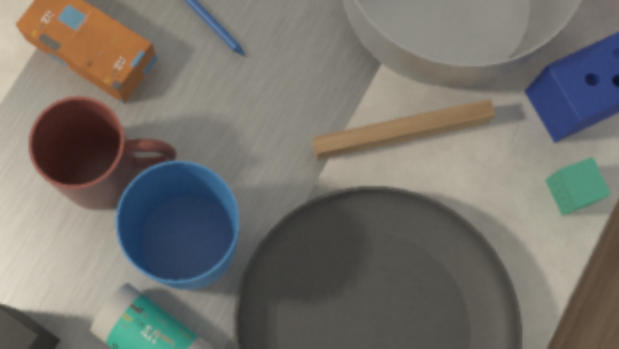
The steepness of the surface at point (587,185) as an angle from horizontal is 0°.
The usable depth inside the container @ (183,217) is 3 inches.
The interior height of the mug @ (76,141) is 3 inches.
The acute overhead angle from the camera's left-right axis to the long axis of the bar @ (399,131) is 13°.
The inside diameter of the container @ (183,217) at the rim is 3 inches.
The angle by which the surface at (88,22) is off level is 0°.
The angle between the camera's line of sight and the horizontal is 76°.
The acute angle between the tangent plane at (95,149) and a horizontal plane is 0°.
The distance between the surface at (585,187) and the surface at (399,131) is 6 inches.
